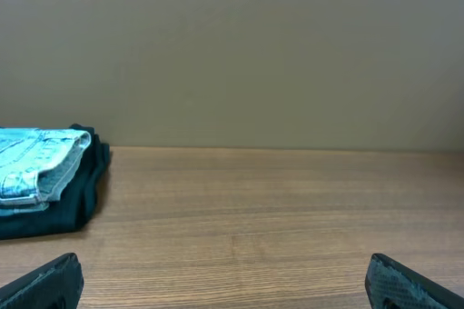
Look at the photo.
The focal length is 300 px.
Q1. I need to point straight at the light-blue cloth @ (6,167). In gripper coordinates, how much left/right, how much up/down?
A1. Left by 280 millimetres / down by 95 millimetres.

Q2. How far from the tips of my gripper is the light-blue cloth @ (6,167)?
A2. Around 394 millimetres.

